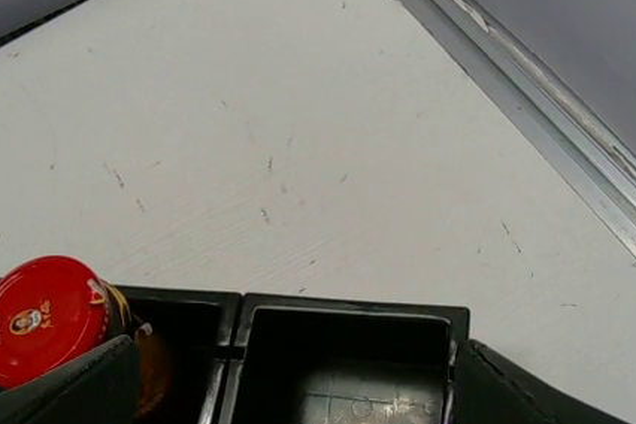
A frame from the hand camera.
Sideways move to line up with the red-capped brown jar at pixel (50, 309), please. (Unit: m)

0.117 to the left

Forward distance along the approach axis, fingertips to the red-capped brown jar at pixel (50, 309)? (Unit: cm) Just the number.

7.6

